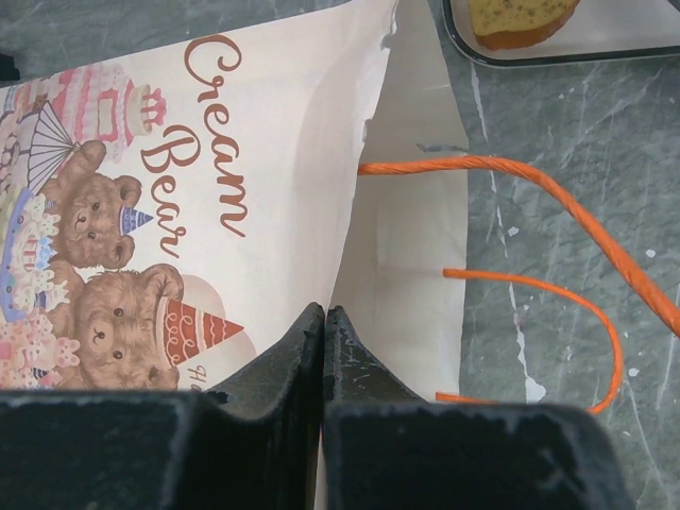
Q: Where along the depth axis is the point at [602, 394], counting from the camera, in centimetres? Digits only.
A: 34.6
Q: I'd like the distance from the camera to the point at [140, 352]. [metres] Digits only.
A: 0.206
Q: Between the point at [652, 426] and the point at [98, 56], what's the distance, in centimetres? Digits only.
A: 52.6
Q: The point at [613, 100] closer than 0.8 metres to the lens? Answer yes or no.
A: Yes.
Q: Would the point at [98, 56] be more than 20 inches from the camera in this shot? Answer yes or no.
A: No.
